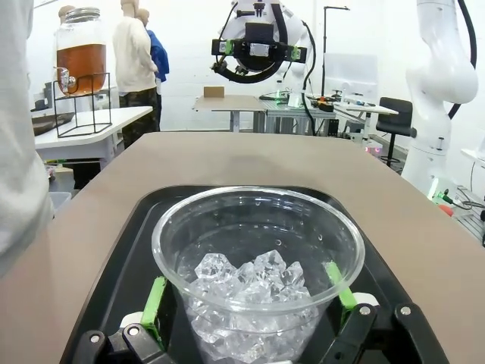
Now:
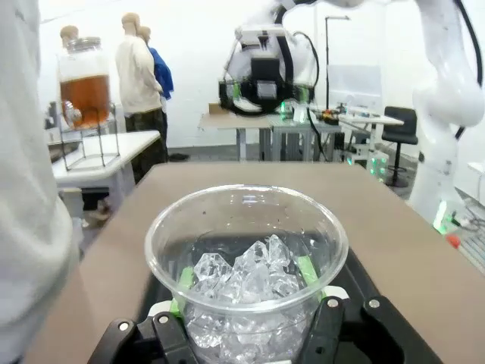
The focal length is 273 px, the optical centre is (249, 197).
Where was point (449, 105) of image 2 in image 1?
[442, 81]
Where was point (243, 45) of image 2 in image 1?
[238, 11]
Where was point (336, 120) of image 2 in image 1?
[331, 106]
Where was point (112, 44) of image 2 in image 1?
[110, 25]
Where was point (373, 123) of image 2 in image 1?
[368, 112]
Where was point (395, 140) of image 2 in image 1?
[389, 131]
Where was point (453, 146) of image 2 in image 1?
[446, 123]
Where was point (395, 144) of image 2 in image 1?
[389, 135]
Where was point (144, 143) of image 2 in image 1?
[137, 115]
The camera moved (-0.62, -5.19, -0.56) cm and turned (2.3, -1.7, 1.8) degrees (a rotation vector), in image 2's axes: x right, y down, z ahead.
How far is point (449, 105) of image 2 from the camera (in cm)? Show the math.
Match in image 1: (442, 81)
Lens distortion: too large to triangulate
Depth ≈ 48.1 cm
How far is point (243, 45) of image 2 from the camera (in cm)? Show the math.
Match in image 1: (238, 11)
Lens distortion: too large to triangulate
Depth ≈ 45.7 cm
